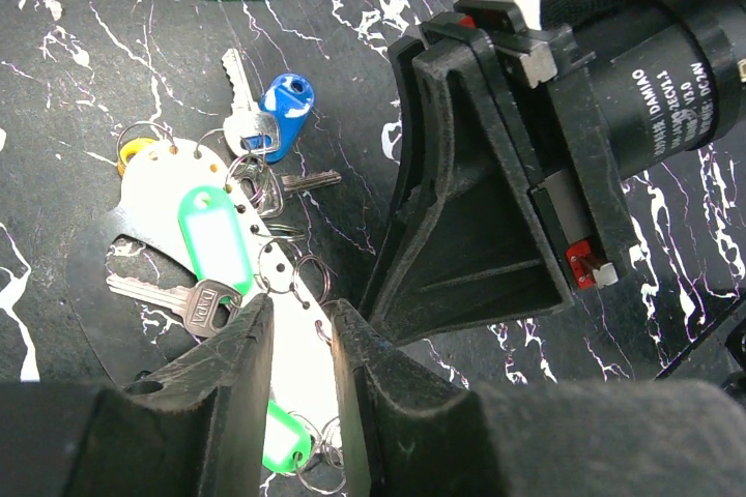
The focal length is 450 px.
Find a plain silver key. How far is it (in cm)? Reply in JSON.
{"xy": [192, 302], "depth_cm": 18.1}
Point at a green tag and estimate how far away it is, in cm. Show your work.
Location: (207, 211)
Opposite edges: (199, 186), (226, 284)
Size in the image = √((226 − 199)² + (284 − 186)²) = 102 px
Physical size ≈ 4.0 cm
Depth = focal length × physical size / size in the image = 450 × 4.0 / 102 = 17.6 cm
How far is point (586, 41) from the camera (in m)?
0.133
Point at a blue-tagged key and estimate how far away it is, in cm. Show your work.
Location: (289, 97)
Opposite edges: (260, 107), (300, 127)
Size in the image = √((300 − 260)² + (127 − 107)²) = 45 px
Physical size ≈ 2.0 cm
Depth = focal length × physical size / size in the image = 450 × 2.0 / 45 = 20.0 cm
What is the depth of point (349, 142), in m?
0.224
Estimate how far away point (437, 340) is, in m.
0.229
